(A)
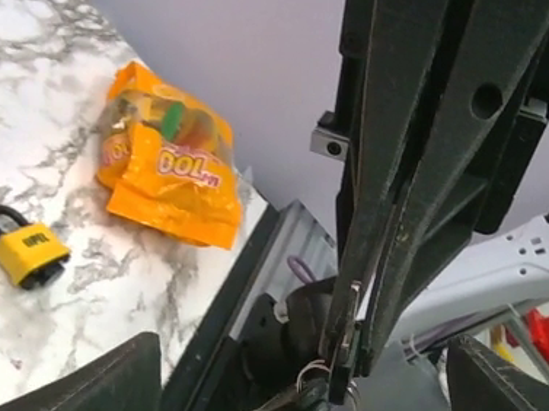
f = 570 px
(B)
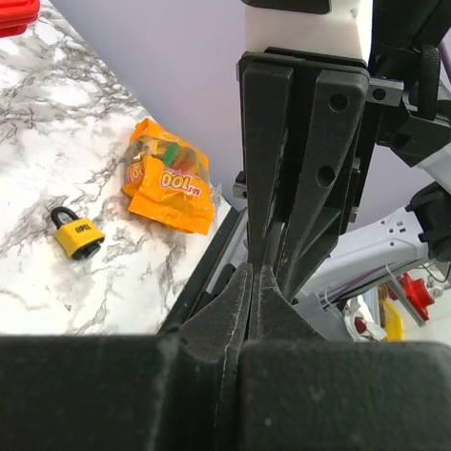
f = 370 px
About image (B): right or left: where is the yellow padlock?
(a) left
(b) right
(a)
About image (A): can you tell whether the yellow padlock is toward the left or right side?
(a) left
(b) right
(a)
